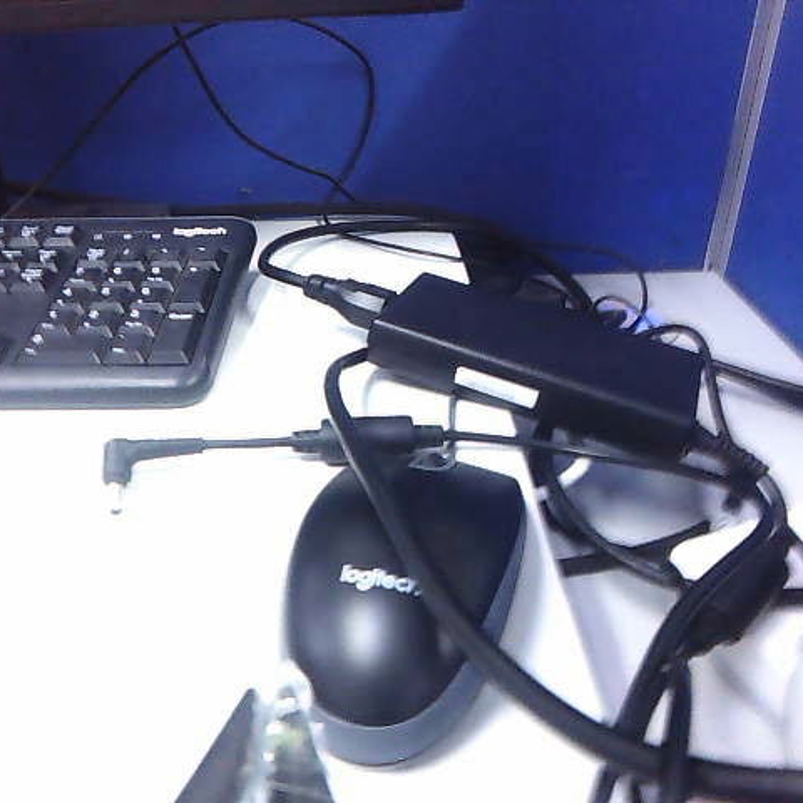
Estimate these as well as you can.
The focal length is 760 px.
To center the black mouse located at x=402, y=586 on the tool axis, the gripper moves 23 mm right and 51 mm down.
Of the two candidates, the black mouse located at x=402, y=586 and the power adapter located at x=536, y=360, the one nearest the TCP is the black mouse.
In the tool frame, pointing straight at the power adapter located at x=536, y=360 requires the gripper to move down.
